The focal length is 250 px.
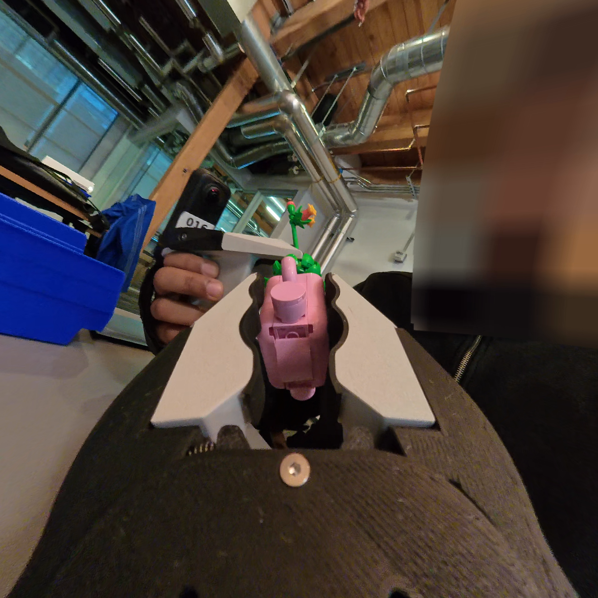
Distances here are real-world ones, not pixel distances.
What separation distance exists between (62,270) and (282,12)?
145.40 inches

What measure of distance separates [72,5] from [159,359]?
5692 mm

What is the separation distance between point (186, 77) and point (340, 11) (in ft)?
7.23

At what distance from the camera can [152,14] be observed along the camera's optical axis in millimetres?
3003

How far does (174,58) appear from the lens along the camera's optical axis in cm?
306.5

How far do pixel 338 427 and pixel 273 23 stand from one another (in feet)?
12.26

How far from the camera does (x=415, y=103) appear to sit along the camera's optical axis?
2.54 meters

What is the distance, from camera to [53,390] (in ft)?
0.69

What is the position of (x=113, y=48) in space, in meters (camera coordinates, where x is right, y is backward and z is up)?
(-2.643, -3.575, 3.570)

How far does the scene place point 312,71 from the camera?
2.90m

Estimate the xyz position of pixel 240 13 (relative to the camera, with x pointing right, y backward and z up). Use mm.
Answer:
(-448, -1934, 2198)

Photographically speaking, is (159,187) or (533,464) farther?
(159,187)

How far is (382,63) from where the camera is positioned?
1821 mm

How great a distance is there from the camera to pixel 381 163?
10.945 feet

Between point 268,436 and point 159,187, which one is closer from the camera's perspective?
point 268,436

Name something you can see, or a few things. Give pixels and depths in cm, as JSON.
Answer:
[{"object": "pink lego pot", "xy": [291, 343], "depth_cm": 12.0}, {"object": "thin green stem", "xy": [294, 233], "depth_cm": 20.3}]

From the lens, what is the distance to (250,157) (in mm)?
3603

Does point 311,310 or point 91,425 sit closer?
point 311,310
